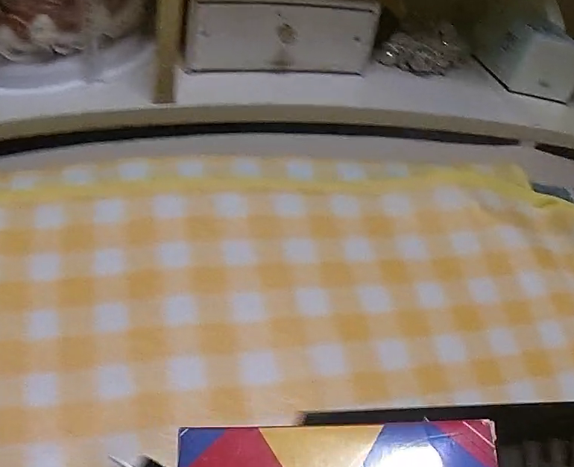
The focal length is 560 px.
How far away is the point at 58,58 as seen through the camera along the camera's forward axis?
46.4 centimetres

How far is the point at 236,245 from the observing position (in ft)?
1.133

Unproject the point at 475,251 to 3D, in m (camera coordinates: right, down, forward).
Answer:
(0.131, 0.009, 0.374)

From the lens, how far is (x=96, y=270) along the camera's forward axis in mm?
315

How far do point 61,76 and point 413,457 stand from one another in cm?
45.9

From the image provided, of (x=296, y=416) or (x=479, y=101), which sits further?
(x=479, y=101)

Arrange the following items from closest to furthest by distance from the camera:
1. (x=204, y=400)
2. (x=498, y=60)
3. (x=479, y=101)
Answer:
(x=204, y=400) < (x=479, y=101) < (x=498, y=60)

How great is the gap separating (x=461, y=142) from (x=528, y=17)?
19.1cm

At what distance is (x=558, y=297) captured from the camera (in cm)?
35.6

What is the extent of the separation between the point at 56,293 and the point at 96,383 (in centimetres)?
6.3

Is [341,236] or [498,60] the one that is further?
[498,60]

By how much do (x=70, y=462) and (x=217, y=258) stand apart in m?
0.147

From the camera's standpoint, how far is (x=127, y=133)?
1.521ft

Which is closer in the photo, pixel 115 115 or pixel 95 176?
pixel 95 176

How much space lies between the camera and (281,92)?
49.0 centimetres

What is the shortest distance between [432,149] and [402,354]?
25.1 centimetres

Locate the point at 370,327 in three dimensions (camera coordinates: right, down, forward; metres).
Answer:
(0.050, 0.056, 0.323)

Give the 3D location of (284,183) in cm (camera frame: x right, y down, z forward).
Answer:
(-0.2, -3.6, 39.1)

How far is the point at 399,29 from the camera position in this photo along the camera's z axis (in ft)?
1.979

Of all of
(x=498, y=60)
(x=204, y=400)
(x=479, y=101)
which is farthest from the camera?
(x=498, y=60)

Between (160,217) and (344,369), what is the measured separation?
0.488 feet

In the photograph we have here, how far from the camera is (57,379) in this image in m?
0.267

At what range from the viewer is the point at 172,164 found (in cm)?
38.4
